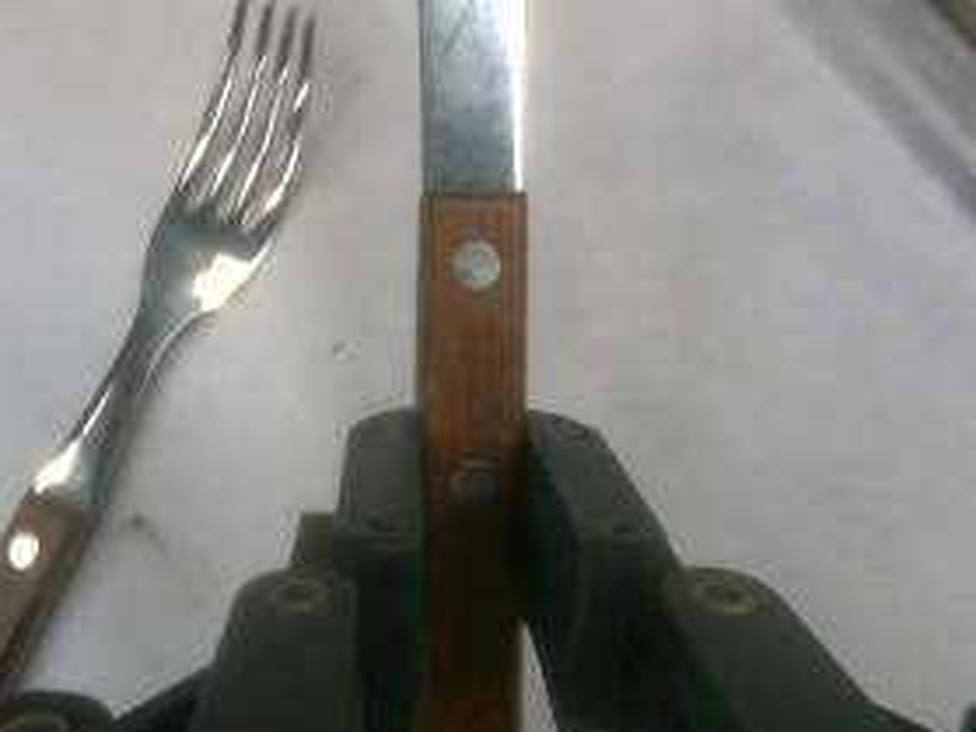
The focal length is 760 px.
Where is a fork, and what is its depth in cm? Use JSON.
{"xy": [190, 264], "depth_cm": 15.7}
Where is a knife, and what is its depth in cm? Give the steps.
Position in the image: (467, 229)
Edges: (419, 419), (527, 421)
Size in pixels = √((527 − 419)² + (421 − 419)²) = 108 px
True size ≈ 1.3 cm
Distance from the camera = focal length × true size ÷ size in pixels = 760 × 1.3 ÷ 108 = 9.1 cm
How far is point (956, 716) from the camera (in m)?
0.135
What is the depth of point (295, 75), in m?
0.165
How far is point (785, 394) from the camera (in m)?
0.147
